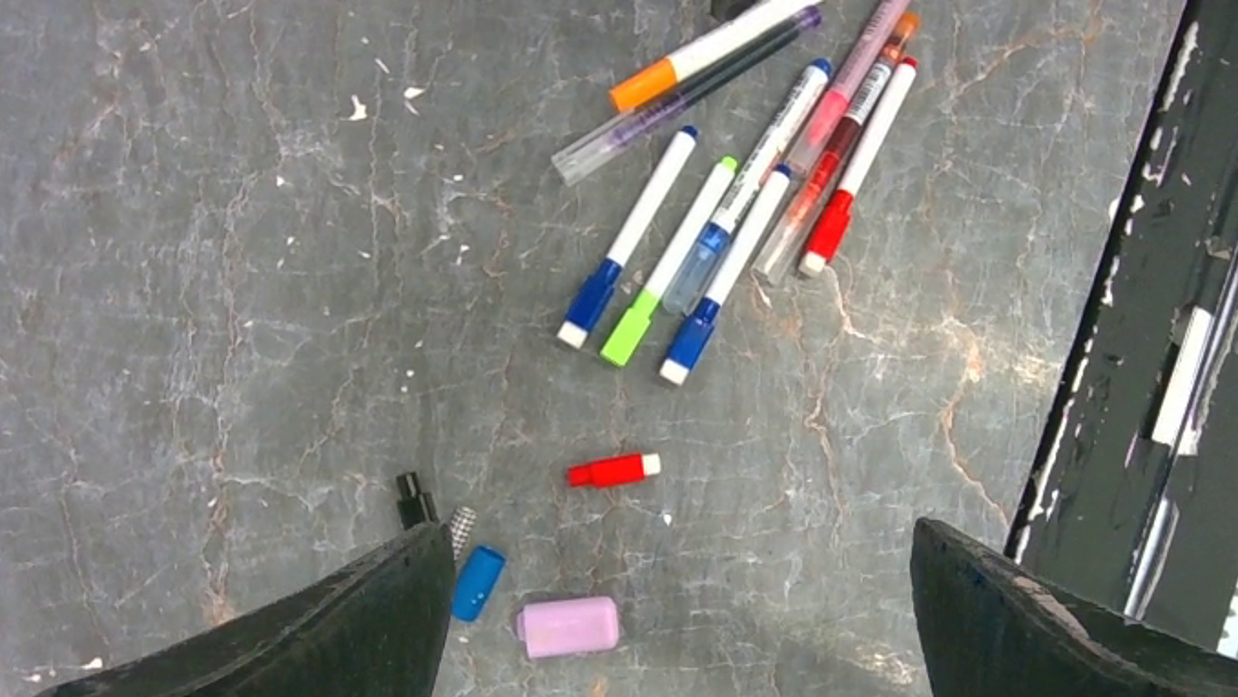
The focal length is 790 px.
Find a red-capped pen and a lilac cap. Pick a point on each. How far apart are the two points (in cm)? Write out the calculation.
Red-capped pen: pixel (828, 228), depth ≈ 35.5 cm
Lilac cap: pixel (571, 624), depth ≈ 34.2 cm
Gap in the image plane ≈ 20.9 cm
Depth gap = 35.5 - 34.2 = 1.3 cm
Straight-line distance = √(gap in the image plane² + depth gap²) = √(20.9² + 1.3²) = 20.9 cm
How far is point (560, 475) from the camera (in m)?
0.357
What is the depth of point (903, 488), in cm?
37.4
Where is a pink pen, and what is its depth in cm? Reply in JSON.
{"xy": [850, 73], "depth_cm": 35.9}
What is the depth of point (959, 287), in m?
0.375
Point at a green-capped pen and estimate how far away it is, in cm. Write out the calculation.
Location: (629, 329)
Opposite edges: (610, 362), (735, 161)
Size in the image = √((735 - 610)² + (362 - 161)²) = 237 px
Real size ≈ 10.7 cm
Distance = focal length × real size / size in the image = 790 × 10.7 / 237 = 35.7 cm
